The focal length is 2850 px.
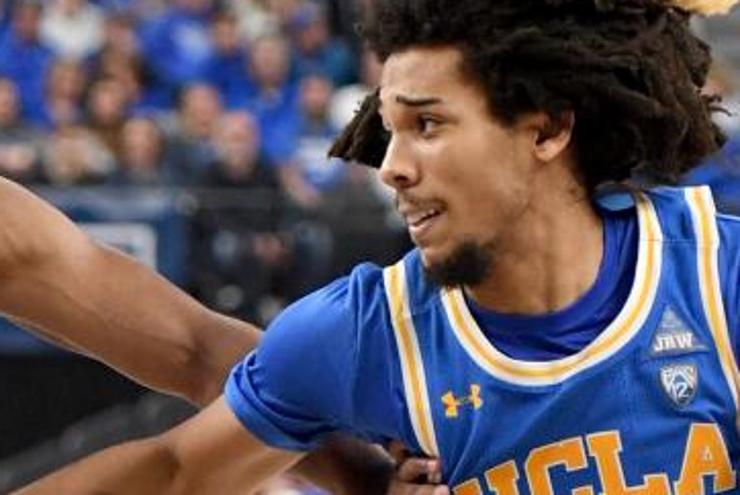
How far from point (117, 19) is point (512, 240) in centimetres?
1232

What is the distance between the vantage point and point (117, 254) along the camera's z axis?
544cm

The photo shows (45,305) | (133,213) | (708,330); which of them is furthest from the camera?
(133,213)

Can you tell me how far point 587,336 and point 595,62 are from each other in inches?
17.3

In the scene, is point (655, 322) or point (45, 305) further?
point (45, 305)

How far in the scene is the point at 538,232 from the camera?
15.0 ft

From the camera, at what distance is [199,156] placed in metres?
15.6

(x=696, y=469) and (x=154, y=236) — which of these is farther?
(x=154, y=236)

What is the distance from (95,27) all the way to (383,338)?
12.5 metres

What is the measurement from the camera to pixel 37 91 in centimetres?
1635

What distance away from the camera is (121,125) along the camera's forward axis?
1571 centimetres

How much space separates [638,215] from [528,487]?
49 centimetres

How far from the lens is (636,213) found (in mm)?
4655

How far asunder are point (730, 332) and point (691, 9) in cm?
57

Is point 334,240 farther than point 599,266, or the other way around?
point 334,240

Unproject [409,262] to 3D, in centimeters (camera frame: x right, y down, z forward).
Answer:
(7, 3, 467)

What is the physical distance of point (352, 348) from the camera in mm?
4626

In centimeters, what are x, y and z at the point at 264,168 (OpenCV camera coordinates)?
(-57, -42, 1537)

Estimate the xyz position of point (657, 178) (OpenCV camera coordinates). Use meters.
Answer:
(0.48, -0.11, 4.80)

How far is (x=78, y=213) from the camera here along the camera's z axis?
48.0ft

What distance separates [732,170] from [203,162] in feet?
9.56

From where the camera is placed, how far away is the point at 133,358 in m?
5.38

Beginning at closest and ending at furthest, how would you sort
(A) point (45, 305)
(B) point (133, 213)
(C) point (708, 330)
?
(C) point (708, 330), (A) point (45, 305), (B) point (133, 213)
